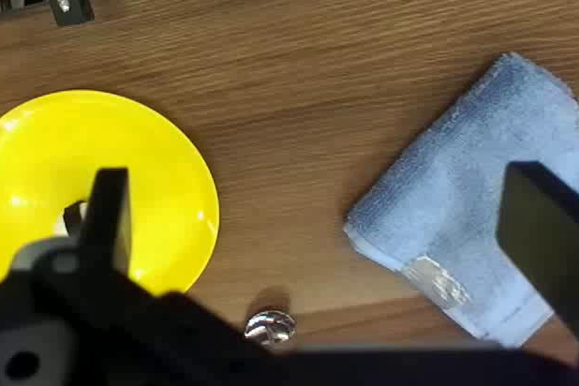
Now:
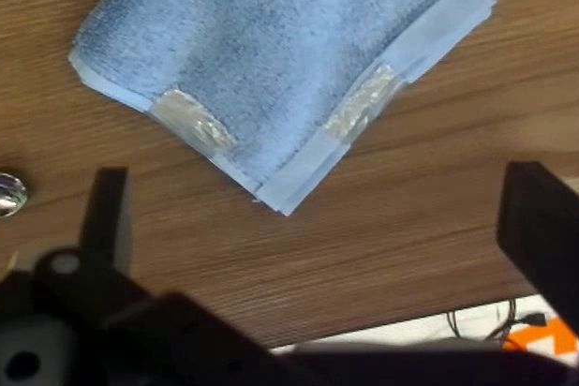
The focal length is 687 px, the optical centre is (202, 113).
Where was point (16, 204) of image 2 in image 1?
[286, 336]
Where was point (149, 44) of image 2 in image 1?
[411, 224]
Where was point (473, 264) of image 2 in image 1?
out of view
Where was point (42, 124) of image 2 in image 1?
[307, 273]
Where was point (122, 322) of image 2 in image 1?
on the gripper
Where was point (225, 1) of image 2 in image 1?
[473, 195]
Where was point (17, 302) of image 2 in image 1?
on the gripper
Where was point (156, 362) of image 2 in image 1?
on the gripper
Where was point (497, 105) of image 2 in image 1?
out of view
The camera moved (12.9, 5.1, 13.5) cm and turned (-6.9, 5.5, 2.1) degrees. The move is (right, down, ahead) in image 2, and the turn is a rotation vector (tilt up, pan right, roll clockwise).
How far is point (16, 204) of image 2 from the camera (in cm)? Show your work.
Same point in image 1: (286, 336)
Lens distortion: small
Corrected for the turn = (286, 336) rotated by (6.9, -5.5, -2.1) degrees = (224, 244)
Disparity in x = 224 - 16 = 208 px
Pixels from centre = 224 - 202 = 22 px
Depth = (focal length × move right - pixels from centre × move ahead) / disparity = (687 × 12.9 - 22 × 13.5) / 208 = (8862.3 - 297) / 208 = 8565.3 / 208 = 41.2 cm
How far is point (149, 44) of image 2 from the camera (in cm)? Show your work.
Same point in image 1: (411, 224)
Lens distortion: small
Corrected for the turn = (411, 224) rotated by (6.9, -5.5, -2.1) degrees = (341, 132)
Disparity in x = 341 - 149 = 192 px
Pixels from centre = 341 - 202 = 139 px
Depth = (focal length × move right - pixels from centre × move ahead) / disparity = (687 × 12.9 - 139 × 13.5) / 192 = (8862.3 - 1876.5) / 192 = 6985.8 / 192 = 36.4 cm
